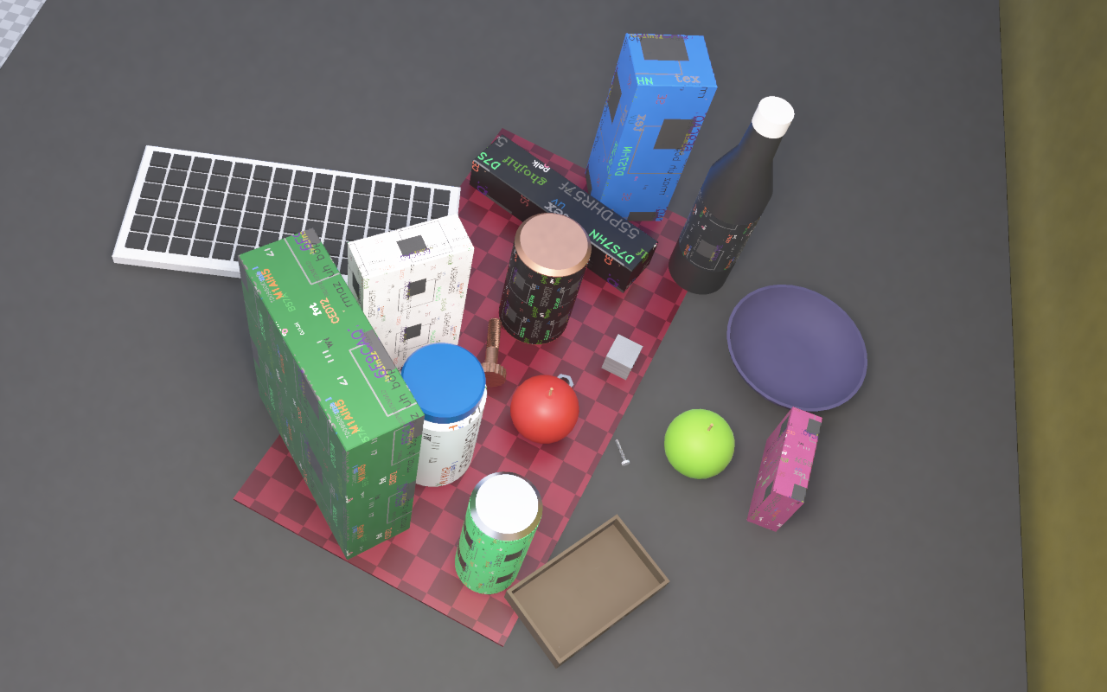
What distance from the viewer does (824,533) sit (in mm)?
941

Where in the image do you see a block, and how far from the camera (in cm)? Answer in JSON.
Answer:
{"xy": [622, 356], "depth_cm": 96.9}

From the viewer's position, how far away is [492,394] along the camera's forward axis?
953 millimetres

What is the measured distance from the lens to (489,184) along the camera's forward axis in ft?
3.43

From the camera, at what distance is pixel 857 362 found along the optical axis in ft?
3.31

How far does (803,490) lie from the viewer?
88.0 cm

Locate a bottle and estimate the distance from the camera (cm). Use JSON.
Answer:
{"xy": [730, 202], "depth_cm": 92.7}

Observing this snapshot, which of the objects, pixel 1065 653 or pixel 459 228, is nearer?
pixel 459 228

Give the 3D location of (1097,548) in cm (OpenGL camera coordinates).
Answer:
(48.0, -17.9, -93.8)

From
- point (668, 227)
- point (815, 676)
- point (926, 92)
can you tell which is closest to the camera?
point (815, 676)

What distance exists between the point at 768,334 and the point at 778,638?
296 mm

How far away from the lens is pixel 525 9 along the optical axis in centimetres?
121.1

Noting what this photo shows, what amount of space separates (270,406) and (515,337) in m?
0.23

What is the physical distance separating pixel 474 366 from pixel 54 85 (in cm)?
56.5

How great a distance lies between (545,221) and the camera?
90.6 cm

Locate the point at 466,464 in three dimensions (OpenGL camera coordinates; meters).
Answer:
(-0.073, -0.100, -0.891)

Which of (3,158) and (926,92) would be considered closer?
(3,158)

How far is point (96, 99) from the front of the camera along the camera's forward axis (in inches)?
41.30

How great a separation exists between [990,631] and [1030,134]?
0.65 meters
